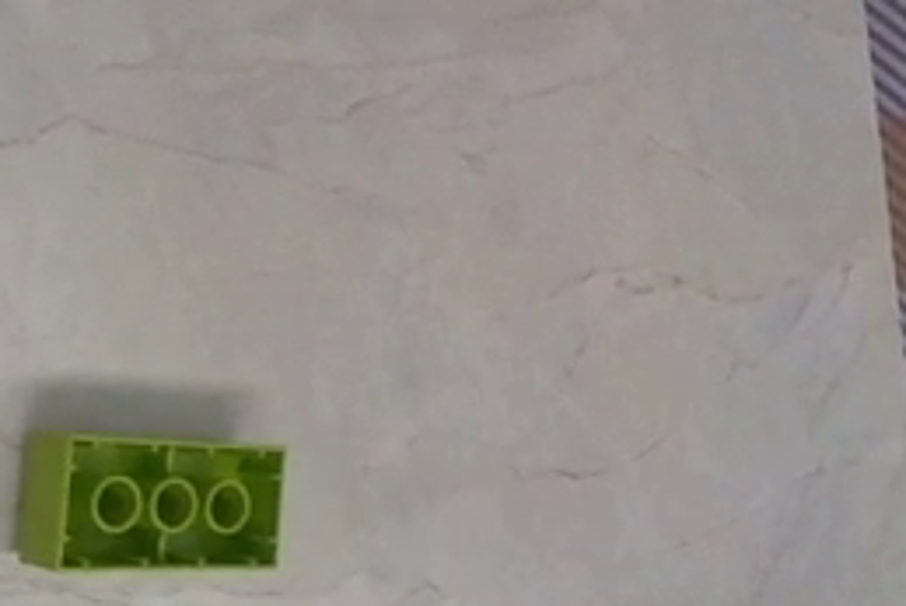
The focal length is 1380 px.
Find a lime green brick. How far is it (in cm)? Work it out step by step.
Position in the image: (113, 502)
Edge pixels: (22, 502), (278, 502)
Apparent span = 278 - 22 = 256 px
Physical span ≈ 6.6 cm
Depth = focal length * physical span / apparent span = 1380 * 6.6 / 256 = 35.6 cm
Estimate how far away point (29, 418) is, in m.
0.333
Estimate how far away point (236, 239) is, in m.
0.378
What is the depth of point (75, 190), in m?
0.346
